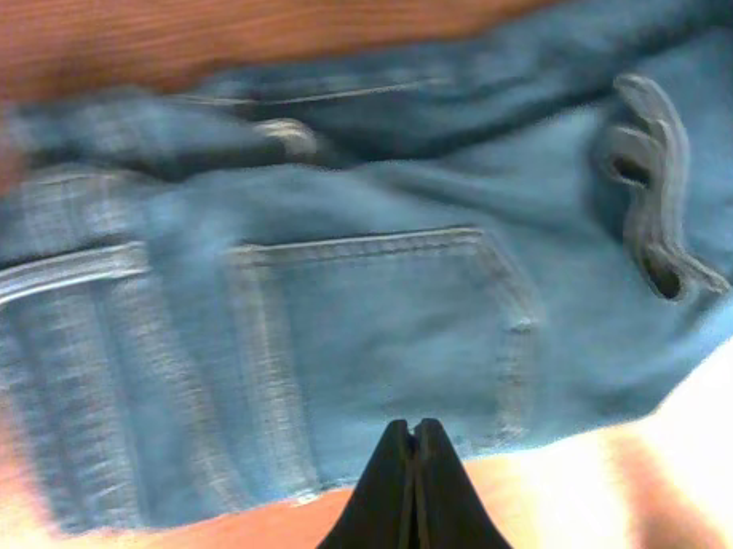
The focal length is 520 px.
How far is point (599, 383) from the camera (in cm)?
32.7
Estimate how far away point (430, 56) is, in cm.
29.5
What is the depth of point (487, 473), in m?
0.353
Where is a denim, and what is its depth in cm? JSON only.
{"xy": [459, 232], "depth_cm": 29.2}
